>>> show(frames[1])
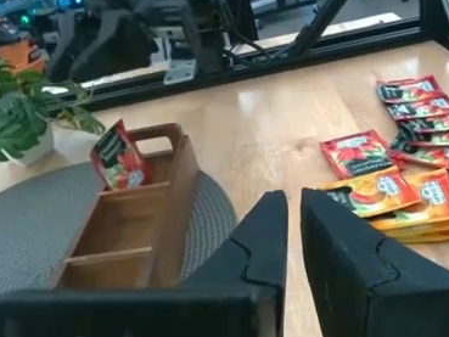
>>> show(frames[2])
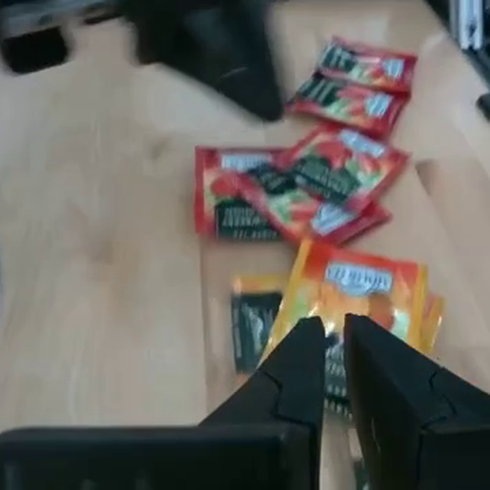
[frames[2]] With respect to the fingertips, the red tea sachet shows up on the right side of the frame.
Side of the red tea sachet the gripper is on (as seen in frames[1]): right
